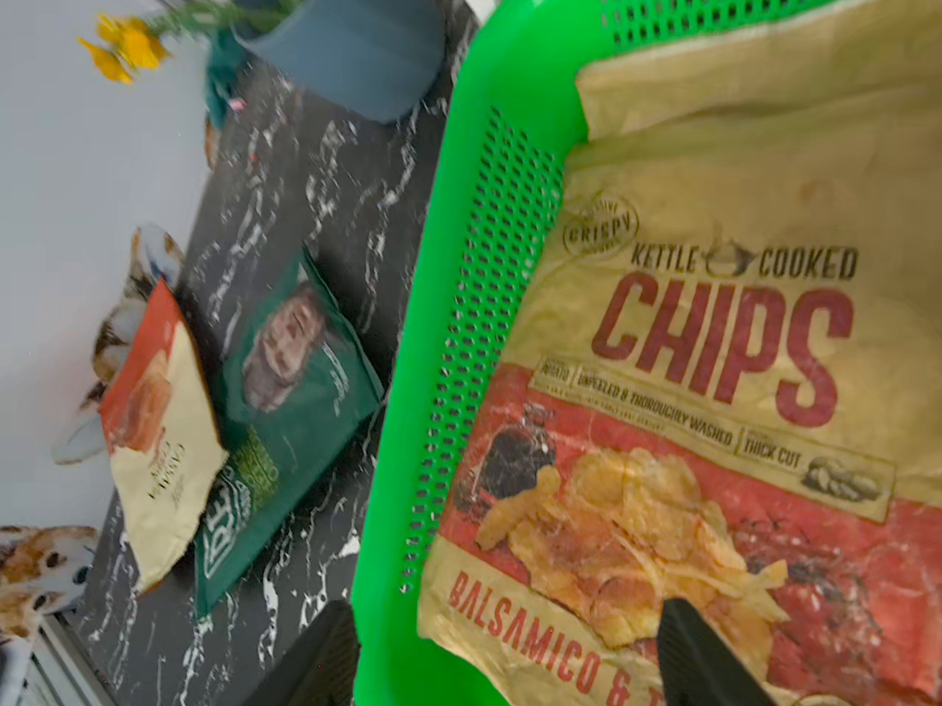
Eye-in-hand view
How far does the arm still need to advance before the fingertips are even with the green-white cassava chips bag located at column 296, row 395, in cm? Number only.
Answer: 28.8
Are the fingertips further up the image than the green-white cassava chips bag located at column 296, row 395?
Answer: no
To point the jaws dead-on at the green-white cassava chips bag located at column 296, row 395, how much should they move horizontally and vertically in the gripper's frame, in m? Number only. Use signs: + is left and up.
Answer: +0.181, -0.135
